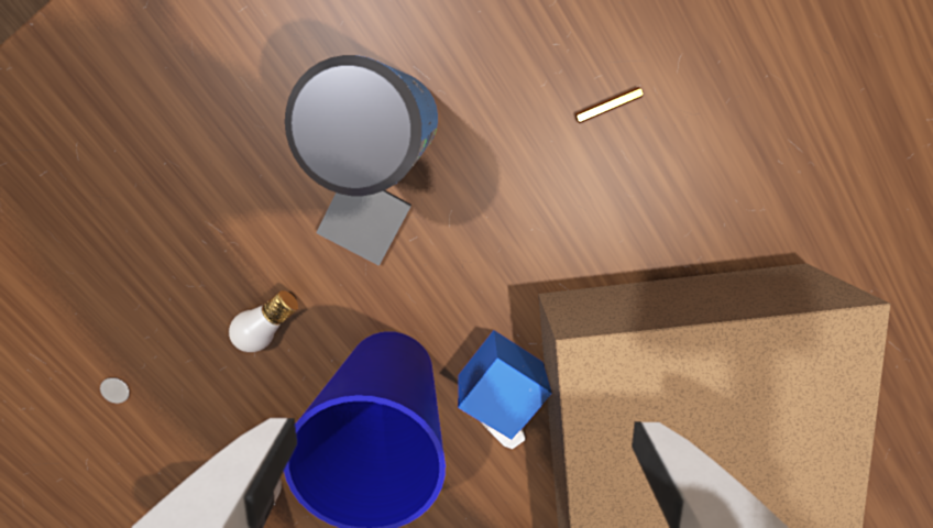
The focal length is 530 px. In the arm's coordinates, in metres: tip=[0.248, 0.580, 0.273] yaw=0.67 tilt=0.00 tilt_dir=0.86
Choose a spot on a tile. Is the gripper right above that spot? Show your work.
Tile: at (364, 222)
Where the gripper would land: (464, 231)
Gap right in the image ≈ -0.065 m
Gap up in the image ≈ 0.007 m
Image right, in the arm's axes = (cos(yaw), sin(yaw)) = (cos(0.67), sin(0.67)) = (0.784, 0.621)
Image up, in the arm's axes = (-sin(yaw), cos(yaw)) = (-0.621, 0.784)
Move = gap right * image right + gap up * image up = -0.065 * (0.784, 0.621) + 0.007 * (-0.621, 0.784) = (-0.055, -0.035) m
New position = tip + move = (0.248, 0.580) + (-0.055, -0.035) = (0.193, 0.545) m
Distance to move = sqrt((-0.055)^2 + (-0.035)^2) = 0.065 m
Lined up (within 0.02 m)? 0.065 >= 0.02, so no
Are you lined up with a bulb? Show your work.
Bulb: at (261, 322)
Where the gripper would land: (464, 231)
Gap right in the image ≈ -0.132 m
Gap up in the image ≈ -0.057 m
Image right, in the arm's axes = (cos(yaw), sin(yaw)) = (cos(0.67), sin(0.67)) = (0.784, 0.621)
Image up, in the arm's axes = (-sin(yaw), cos(yaw)) = (-0.621, 0.784)
Move = gap right * image right + gap up * image up = -0.132 * (0.784, 0.621) + (-0.057) * (-0.621, 0.784) = (-0.068, -0.127) m
New position = tip + move = (0.248, 0.580) + (-0.068, -0.127) = (0.180, 0.453) m
Distance to move = sqrt((-0.068)^2 + (-0.127)^2) = 0.144 m
Lined up (within 0.02 m)? 0.144 >= 0.02, so no
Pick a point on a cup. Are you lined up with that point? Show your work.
Cup: at (372, 440)
Where the gripper would land: (464, 231)
Gap right in the image ≈ -0.061 m
Gap up in the image ≈ -0.133 m
Image right, in the arm's axes = (cos(yaw), sin(yaw)) = (cos(0.67), sin(0.67)) = (0.784, 0.621)
Image up, in the arm's axes = (-sin(yaw), cos(yaw)) = (-0.621, 0.784)
Move = gap right * image right + gap up * image up = -0.061 * (0.784, 0.621) + (-0.133) * (-0.621, 0.784) = (0.035, -0.142) m
New position = tip + move = (0.248, 0.580) + (0.035, -0.142) = (0.283, 0.438) m
Distance to move = sqrt(0.035^2 + (-0.142)^2) = 0.146 m
Lined up (within 0.02 m)? 0.146 >= 0.02, so no
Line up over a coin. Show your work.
Coin: at (114, 389)
Where the gripper would land: (464, 231)
Gap right in the image ≈ -0.252 m
Gap up in the image ≈ -0.120 m
Image right, in the arm's axes = (cos(yaw), sin(yaw)) = (cos(0.67), sin(0.67)) = (0.784, 0.621)
Image up, in the arm's axes = (-sin(yaw), cos(yaw)) = (-0.621, 0.784)
Move = gap right * image right + gap up * image up = -0.252 * (0.784, 0.621) + (-0.120) * (-0.621, 0.784) = (-0.123, -0.251) m
New position = tip + move = (0.248, 0.580) + (-0.123, -0.251) = (0.125, 0.329) m
Distance to move = sqrt((-0.123)^2 + (-0.251)^2) = 0.280 m
Lined up before moving (within 0.02 m)? 0.280 >= 0.02, so no
